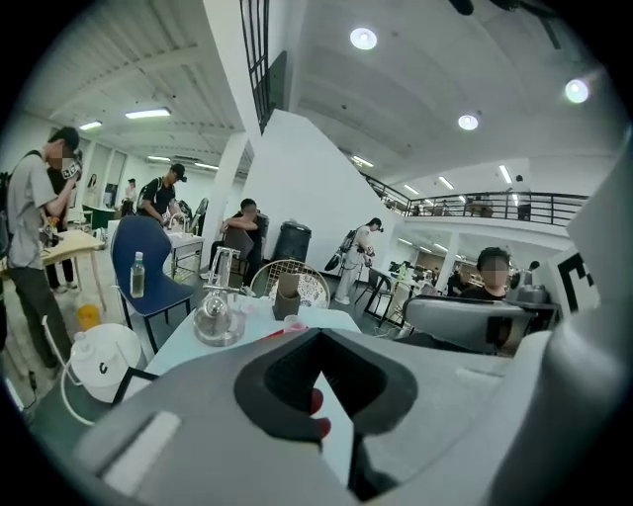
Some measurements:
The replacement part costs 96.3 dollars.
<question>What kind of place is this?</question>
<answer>It is a large indoor workspace with white walls, tables and an upper level behind a railing.</answer>
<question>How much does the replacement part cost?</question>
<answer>The replacement part costs 96.3 dollars.</answer>
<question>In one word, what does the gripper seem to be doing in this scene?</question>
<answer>Grasping</answer>
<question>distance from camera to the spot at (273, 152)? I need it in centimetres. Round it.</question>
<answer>about 282 cm</answer>
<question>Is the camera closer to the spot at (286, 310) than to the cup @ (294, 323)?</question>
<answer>no</answer>
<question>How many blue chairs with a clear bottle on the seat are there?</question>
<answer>Just one</answer>
